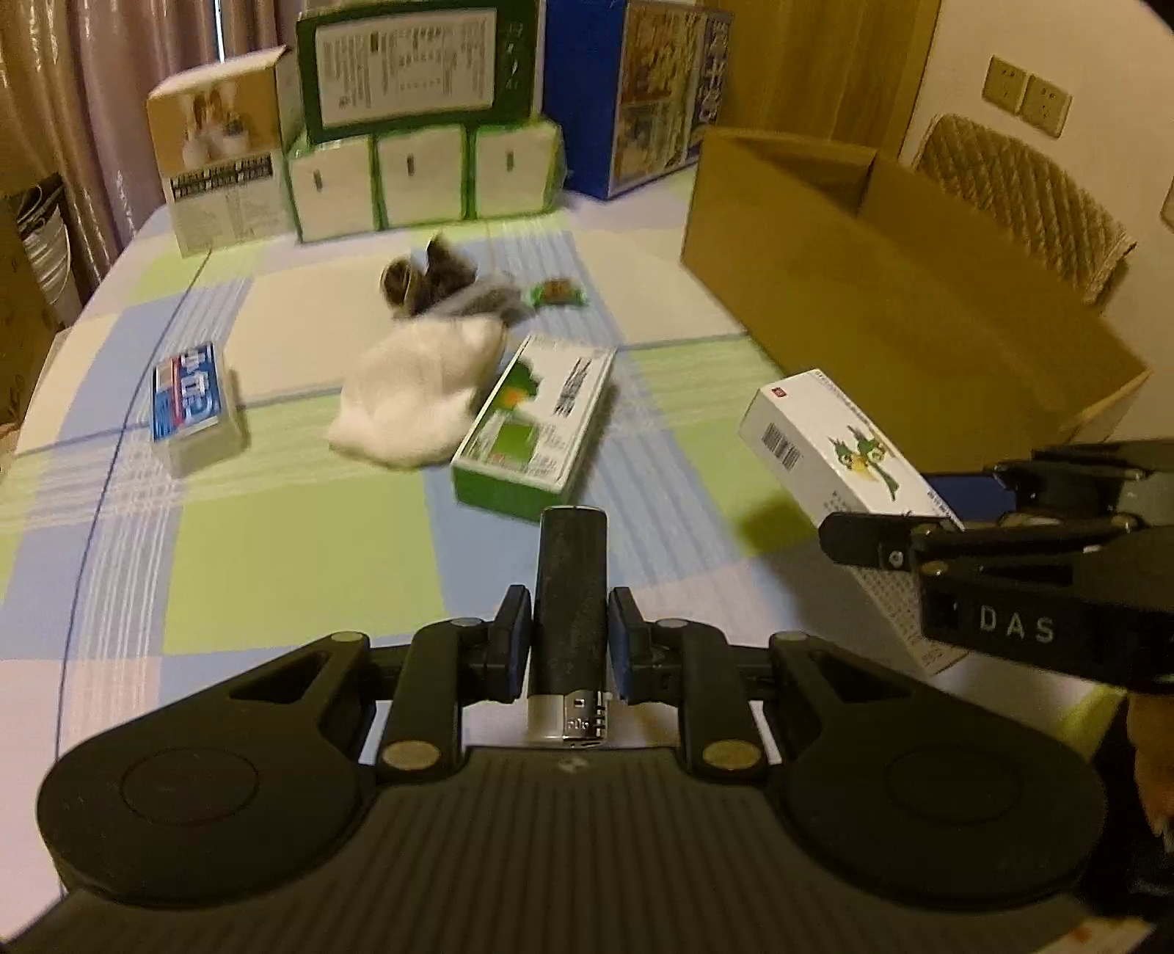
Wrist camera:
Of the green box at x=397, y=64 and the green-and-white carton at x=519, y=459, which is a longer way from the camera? The green box
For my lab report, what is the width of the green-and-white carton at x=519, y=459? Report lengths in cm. 5.7 cm
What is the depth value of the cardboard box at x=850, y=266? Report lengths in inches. 10.7 in
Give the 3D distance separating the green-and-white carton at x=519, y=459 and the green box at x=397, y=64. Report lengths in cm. 36.1 cm
